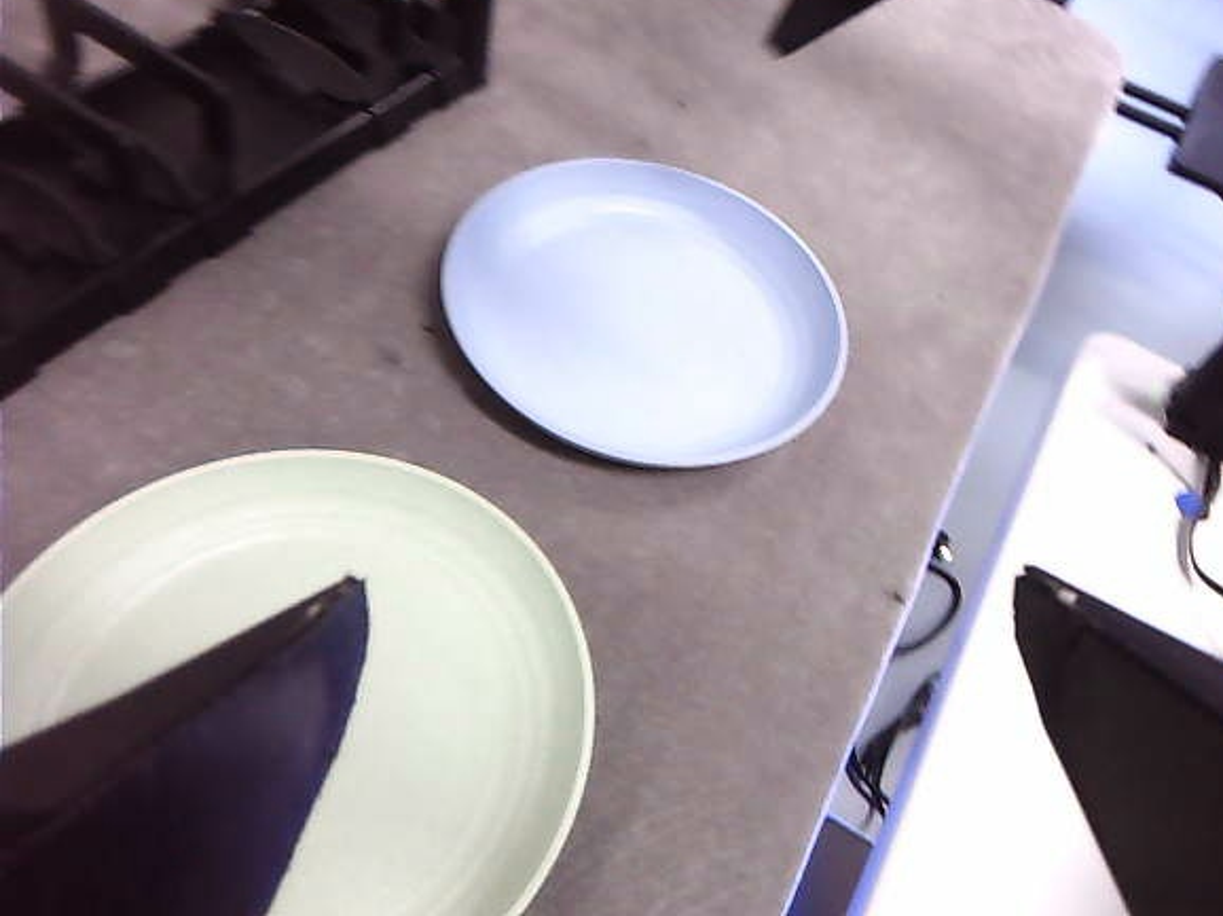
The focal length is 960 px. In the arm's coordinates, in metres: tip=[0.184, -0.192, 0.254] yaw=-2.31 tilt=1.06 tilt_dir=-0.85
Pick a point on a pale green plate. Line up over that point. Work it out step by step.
Pale green plate: pixel (111, 587)
Spot straight below the gripper: below the image
Offset right in the image ≈ -0.164 m
Offset up in the image ≈ 0.114 m
Image right, in the arm's axes = (cos(yaw), sin(yaw)) = (cos(-2.31), sin(-2.31)) = (-0.674, -0.739)
Image up, in the arm's axes = (-sin(yaw), cos(yaw)) = (0.739, -0.674)
Move = offset right × image right + offset up × image up = -0.164 × (-0.674, -0.739) + 0.114 × (0.739, -0.674) = (0.195, 0.044) m
Target = tip + move = (0.184, -0.192) + (0.195, 0.044) = (0.379, -0.148) m
Distance to move = √(0.195² + 0.044²) = 0.200 m
Already lined up (within 0.02 m)? 0.200 ≥ 0.02, so no
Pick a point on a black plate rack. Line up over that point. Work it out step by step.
Black plate rack: pixel (138, 170)
Spot straight below the gripper: below the image
Offset right in the image ≈ -0.196 m
Offset up in the image ≈ 0.271 m
Image right, in the arm's axes = (cos(yaw), sin(yaw)) = (cos(-2.31), sin(-2.31)) = (-0.674, -0.739)
Image up, in the arm's axes = (-sin(yaw), cos(yaw)) = (0.739, -0.674)
Move = offset right × image right + offset up × image up = -0.196 × (-0.674, -0.739) + 0.271 × (0.739, -0.674) = (0.332, -0.038) m
Target = tip + move = (0.184, -0.192) + (0.332, -0.038) = (0.516, -0.230) m
Distance to move = √(0.332² + (-0.038)²) = 0.334 m
Already lined up (within 0.02 m)? 0.334 ≥ 0.02, so no
